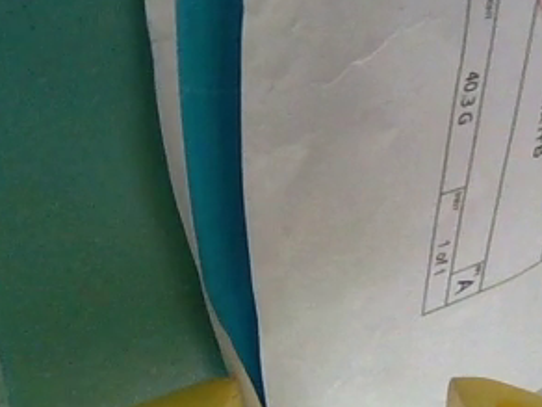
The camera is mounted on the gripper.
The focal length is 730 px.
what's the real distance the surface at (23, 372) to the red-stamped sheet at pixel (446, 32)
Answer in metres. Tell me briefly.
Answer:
Straight line: 0.064 m.
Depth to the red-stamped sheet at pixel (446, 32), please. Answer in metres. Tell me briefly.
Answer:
Approximately 0.087 m.
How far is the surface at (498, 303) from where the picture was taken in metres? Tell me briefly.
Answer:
Around 0.127 m.
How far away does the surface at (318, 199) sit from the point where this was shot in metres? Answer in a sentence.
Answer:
The camera is 0.093 m from the surface at (318, 199).
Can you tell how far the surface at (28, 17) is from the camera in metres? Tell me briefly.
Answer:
0.065 m from the camera.
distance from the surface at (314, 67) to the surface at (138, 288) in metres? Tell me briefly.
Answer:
About 0.033 m, straight-line.
